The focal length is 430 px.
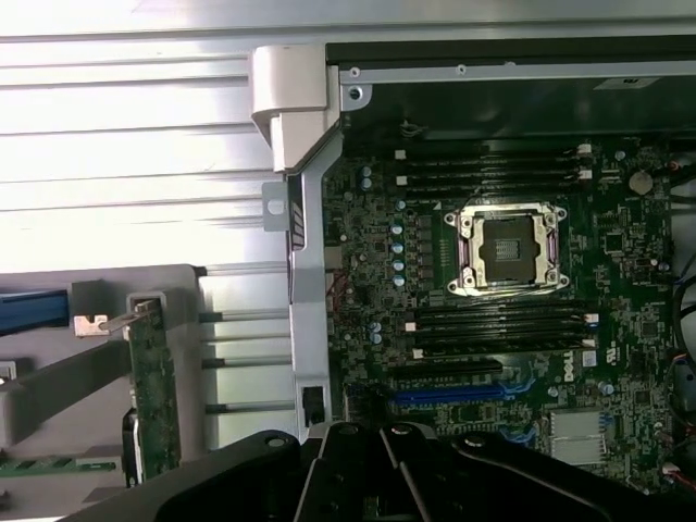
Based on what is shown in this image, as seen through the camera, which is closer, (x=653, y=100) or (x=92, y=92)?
(x=653, y=100)

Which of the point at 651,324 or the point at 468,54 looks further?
the point at 651,324

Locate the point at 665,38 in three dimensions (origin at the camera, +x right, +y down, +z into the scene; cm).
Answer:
(15.2, -10.8, 20.2)

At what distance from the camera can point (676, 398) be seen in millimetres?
362

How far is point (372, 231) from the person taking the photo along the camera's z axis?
1.141 feet

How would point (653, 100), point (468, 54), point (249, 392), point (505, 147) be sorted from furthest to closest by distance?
point (249, 392)
point (505, 147)
point (653, 100)
point (468, 54)

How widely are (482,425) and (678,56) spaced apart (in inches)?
11.18

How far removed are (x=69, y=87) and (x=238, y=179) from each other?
162 millimetres

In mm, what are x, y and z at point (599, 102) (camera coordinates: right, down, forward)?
(153, -99, 256)

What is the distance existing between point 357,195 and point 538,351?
0.20m

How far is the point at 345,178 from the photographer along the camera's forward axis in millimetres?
346

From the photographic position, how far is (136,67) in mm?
357

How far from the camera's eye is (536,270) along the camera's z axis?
349 millimetres

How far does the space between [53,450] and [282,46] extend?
37.5 cm

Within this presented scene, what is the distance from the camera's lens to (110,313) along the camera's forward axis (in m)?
0.36

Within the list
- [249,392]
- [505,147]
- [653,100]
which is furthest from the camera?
[249,392]

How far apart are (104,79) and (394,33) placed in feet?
0.81

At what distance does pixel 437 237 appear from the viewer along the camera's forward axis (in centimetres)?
35.0

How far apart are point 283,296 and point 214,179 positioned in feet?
0.38

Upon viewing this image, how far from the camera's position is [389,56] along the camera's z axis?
7.73 inches

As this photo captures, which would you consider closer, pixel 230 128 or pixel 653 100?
pixel 653 100

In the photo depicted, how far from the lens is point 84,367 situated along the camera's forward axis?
30.0 centimetres

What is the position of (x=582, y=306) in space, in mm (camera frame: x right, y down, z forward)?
(195, 33, 352)
